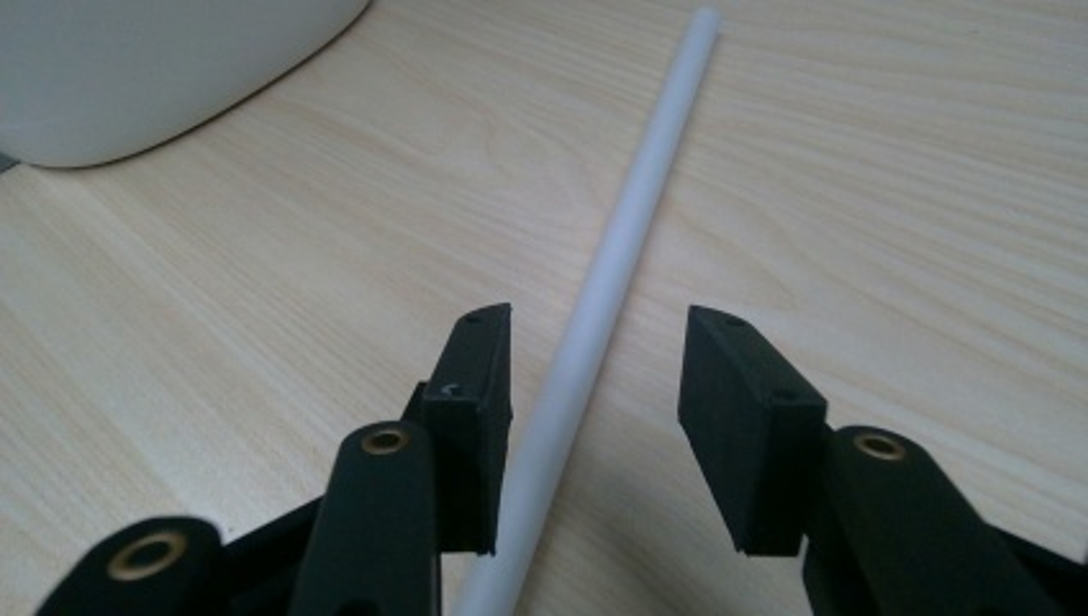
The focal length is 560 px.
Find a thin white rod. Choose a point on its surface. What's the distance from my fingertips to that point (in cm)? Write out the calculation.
Where the fingertips would meet: pixel (587, 340), depth ≈ 11.2 cm
Thin white rod: pixel (642, 193), depth ≈ 17.2 cm
Forward = object depth - fingertip depth = 17.2 - 11.2 = 6.0 cm
Right of the fingertips ≈ 2.2 cm
Down from the fingertips ≈ -4.2 cm
Total distance = √(forward² + right² + down²) = √(6.0² + 2.2² + (-4.2)²) = 7.6 cm
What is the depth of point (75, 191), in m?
0.201
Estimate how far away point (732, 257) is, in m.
0.160
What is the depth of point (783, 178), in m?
0.175
